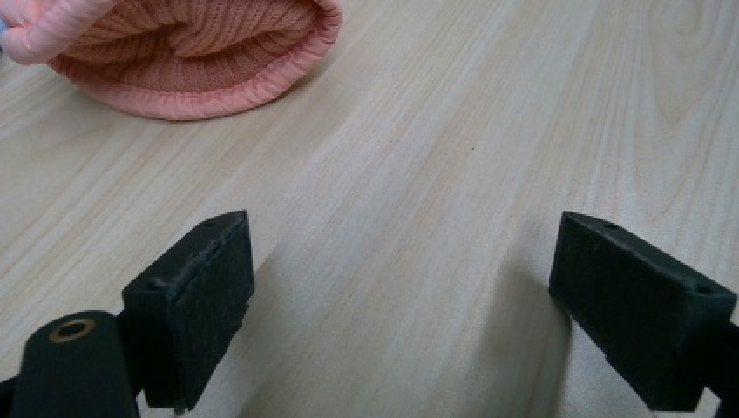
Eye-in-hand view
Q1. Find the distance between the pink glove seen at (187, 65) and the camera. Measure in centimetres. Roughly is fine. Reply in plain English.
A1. 12 cm from the camera.

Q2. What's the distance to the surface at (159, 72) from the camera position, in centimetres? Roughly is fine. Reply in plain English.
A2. About 12 cm from the camera.

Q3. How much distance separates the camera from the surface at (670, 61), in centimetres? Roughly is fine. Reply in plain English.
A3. About 15 cm from the camera.

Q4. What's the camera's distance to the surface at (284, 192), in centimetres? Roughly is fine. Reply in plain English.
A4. 12 cm.

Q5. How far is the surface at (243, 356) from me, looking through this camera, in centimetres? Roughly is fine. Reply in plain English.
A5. Its depth is about 9 cm.

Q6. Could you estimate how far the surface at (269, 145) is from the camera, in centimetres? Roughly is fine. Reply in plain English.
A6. Roughly 13 cm from the viewpoint.

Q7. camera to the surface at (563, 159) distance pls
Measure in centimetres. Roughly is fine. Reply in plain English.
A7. Somewhere near 12 cm.

